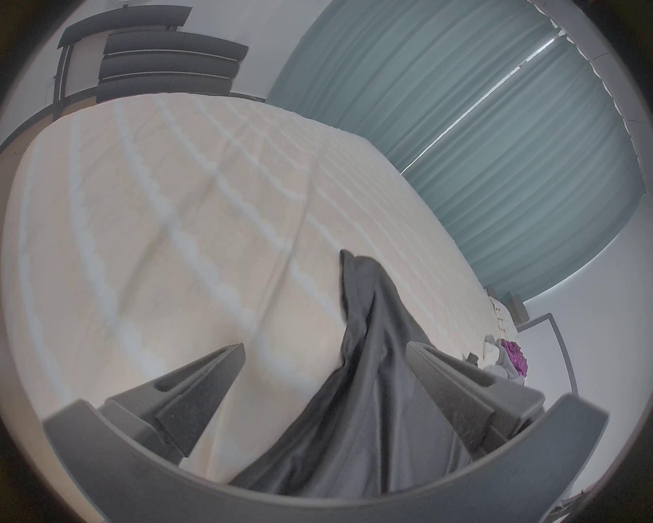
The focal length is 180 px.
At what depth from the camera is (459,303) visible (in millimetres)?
456

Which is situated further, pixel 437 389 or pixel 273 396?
pixel 273 396

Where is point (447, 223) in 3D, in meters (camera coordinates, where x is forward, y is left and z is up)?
(1.242, -0.987, 0.306)

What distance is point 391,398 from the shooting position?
158 mm

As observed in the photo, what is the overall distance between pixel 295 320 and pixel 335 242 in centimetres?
12.2

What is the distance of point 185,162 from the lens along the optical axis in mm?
152

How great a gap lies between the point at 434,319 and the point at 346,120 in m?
1.624

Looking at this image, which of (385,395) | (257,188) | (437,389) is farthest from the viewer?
(257,188)

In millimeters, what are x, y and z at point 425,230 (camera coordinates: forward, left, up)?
(594, -365, 114)

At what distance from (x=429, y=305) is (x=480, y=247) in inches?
54.28

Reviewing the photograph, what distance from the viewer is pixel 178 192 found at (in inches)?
5.28

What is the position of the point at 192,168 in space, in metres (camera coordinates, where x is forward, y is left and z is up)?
(0.155, 0.152, 0.105)

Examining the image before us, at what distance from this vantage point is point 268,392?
0.106 metres

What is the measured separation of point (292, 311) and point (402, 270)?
237 millimetres

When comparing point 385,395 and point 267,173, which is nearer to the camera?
point 385,395

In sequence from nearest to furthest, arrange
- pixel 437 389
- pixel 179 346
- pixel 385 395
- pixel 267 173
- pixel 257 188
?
pixel 437 389 → pixel 179 346 → pixel 385 395 → pixel 257 188 → pixel 267 173

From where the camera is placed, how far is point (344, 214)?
0.942 ft

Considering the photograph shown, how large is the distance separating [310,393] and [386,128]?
5.286 ft

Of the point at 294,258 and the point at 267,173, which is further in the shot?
the point at 267,173

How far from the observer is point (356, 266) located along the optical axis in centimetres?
21.6

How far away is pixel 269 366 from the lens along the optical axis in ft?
0.385

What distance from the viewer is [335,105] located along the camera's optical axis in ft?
4.008

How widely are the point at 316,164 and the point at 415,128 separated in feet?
4.172
